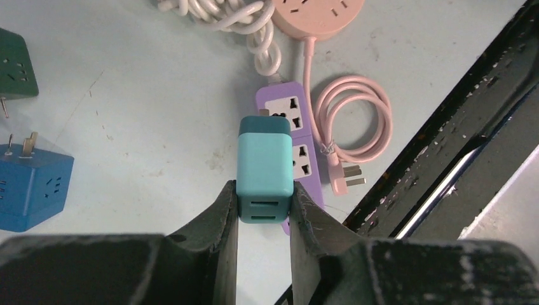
1. Turn the image a quarter turn counterclockwise. Which of the purple power strip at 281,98 or the blue cube at 36,175 would then be further right?
The blue cube
2. Cropping steadily from the left border, which object starts losing pixels first: the blue cube at 36,175 or the purple power strip?
The blue cube
3. Looking from the bottom of the picture upward, is the blue cube at 36,175 seen later than the purple power strip?
No
4. Passing an item from the spot of the blue cube at 36,175 to the spot of the teal plug, which image direction does it move: right or left?
Right
5. In a depth map where nearer surfaces are rendered brighter, which of the teal plug or the blue cube at 36,175 would appear brighter?
The teal plug
